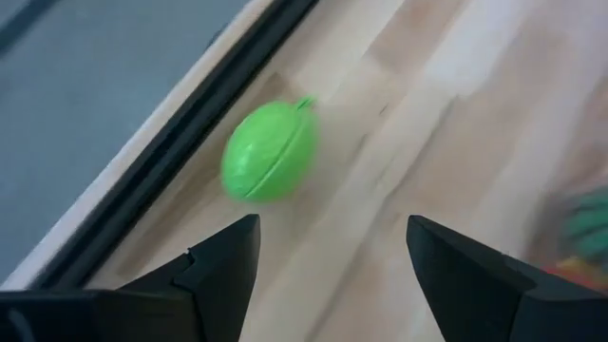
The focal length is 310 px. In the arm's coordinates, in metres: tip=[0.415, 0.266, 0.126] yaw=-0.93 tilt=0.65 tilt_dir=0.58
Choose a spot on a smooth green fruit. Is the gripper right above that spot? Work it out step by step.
Smooth green fruit: at (269, 151)
Spot straight below the gripper: (315, 247)
Offset right in the picture ≈ -0.029 m
Offset up in the picture ≈ 0.050 m
Picture right, in the arm's axes = (cos(yaw), sin(yaw)) = (cos(-0.93), sin(-0.93)) = (0.598, -0.802)
Picture up, in the arm's axes = (-sin(yaw), cos(yaw)) = (0.802, 0.598)
Move = offset right × picture right + offset up × picture up = -0.029 × (0.598, -0.802) + 0.050 × (0.802, 0.598) = (0.023, 0.053) m
Target = tip + move = (0.415, 0.266) + (0.023, 0.053) = (0.438, 0.319) m
Length of the move = √(0.023² + 0.053²) = 0.058 m
Lined up (within 0.02 m)? 0.058 ≥ 0.02, so no
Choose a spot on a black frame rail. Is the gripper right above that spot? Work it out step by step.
Black frame rail: at (190, 142)
Spot straight below the gripper: (315, 247)
Offset right in the picture ≈ -0.085 m
Offset up in the picture ≈ 0.067 m
Picture right, in the arm's axes = (cos(yaw), sin(yaw)) = (cos(-0.93), sin(-0.93)) = (0.598, -0.802)
Picture up, in the arm's axes = (-sin(yaw), cos(yaw)) = (0.802, 0.598)
Move = offset right × picture right + offset up × picture up = -0.085 × (0.598, -0.802) + 0.067 × (0.802, 0.598) = (0.003, 0.108) m
Target = tip + move = (0.415, 0.266) + (0.003, 0.108) = (0.418, 0.374) m
Length of the move = √(0.003² + 0.108²) = 0.108 m
Lined up (within 0.02 m)? 0.108 ≥ 0.02, so no
